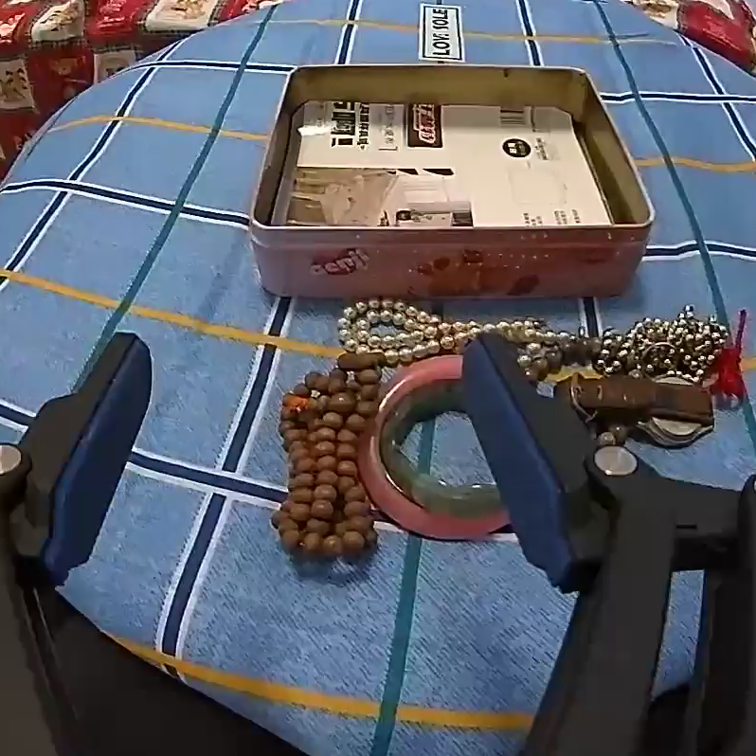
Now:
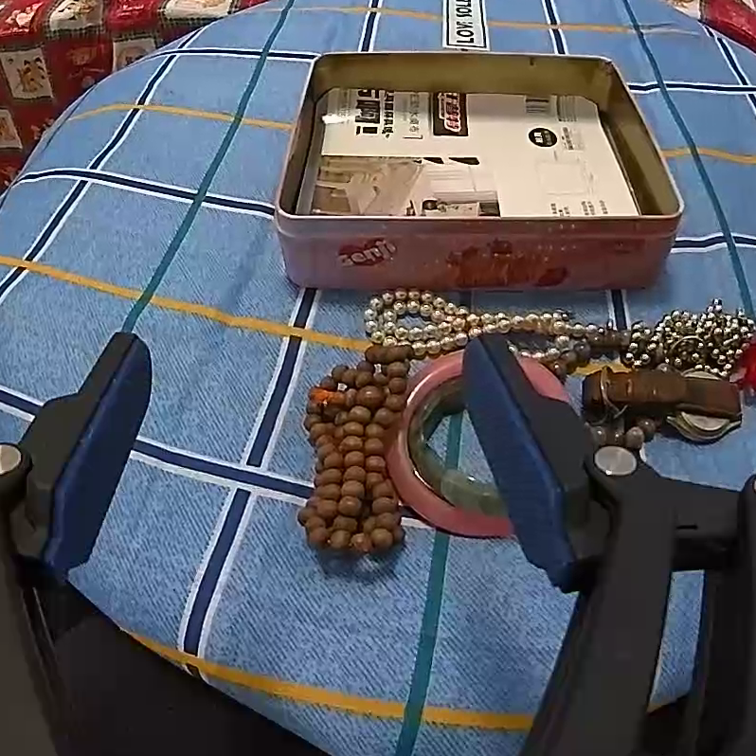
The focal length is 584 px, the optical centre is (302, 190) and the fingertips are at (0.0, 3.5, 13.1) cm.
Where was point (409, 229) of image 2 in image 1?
[383, 239]
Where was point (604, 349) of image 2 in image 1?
[576, 356]
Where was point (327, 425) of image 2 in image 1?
[301, 431]
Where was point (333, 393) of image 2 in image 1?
[306, 400]
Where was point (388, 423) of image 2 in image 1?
[360, 428]
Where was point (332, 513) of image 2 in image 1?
[304, 516]
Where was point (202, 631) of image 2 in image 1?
[179, 632]
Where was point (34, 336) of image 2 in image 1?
[16, 344]
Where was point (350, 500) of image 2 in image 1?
[322, 504]
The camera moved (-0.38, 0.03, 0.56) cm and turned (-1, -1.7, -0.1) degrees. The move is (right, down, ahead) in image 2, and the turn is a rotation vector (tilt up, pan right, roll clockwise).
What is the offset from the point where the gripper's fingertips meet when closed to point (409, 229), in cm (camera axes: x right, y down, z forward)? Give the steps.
Match in image 1: (383, 239)
Lens distortion: too large to triangulate
Estimated depth ≈ 25.6 cm
Right of the camera = (x - centre x) * depth / focal length = (409 - 302) * 25.6 / 584 = 4.7 cm
Down from the camera = (y - centre y) * depth / focal length = (229 - 190) * 25.6 / 584 = 1.7 cm
Offset = (right, down, depth) - fingertips = (4.7, 1.7, 25.6) - (0.0, 3.5, 13.1) = (4.7, -1.8, 12.5) cm
Between the fingers? no
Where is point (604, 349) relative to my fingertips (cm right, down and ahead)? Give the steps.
Match in image 1: (576, 356)
Lens distortion: too large to triangulate
Estimated depth ≈ 23.5 cm
Right of the camera ≈ 13.9 cm
Down from the camera ≈ 7.3 cm
Offset = (right, down, depth) - fingertips = (13.9, 7.3, 23.5) - (0.0, 3.5, 13.1) = (13.9, 3.8, 10.4) cm
Between the fingers? no
